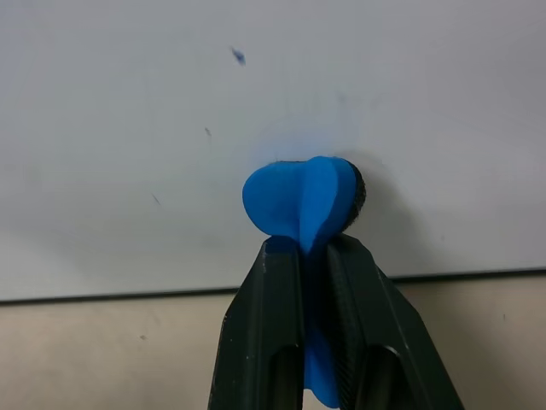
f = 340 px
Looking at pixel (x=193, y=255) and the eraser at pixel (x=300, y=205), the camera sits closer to the eraser at pixel (x=300, y=205).
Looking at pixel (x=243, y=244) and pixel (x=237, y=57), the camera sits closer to pixel (x=237, y=57).
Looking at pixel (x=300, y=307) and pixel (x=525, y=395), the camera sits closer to pixel (x=300, y=307).
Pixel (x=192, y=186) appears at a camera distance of 3.8 inches.
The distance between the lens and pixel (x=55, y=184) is 4.0 inches.
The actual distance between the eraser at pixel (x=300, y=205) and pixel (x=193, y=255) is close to 1.7 inches.
